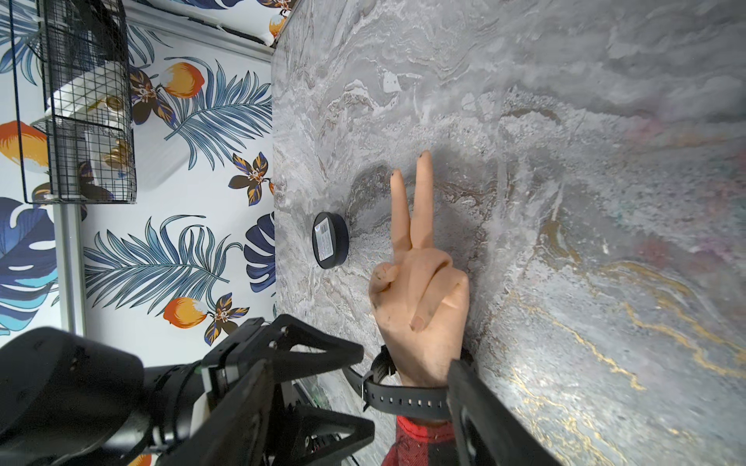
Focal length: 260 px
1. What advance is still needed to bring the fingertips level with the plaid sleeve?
~0.041 metres
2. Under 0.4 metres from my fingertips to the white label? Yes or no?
yes
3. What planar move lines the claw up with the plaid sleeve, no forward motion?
0.046 metres to the right, 0.128 metres down
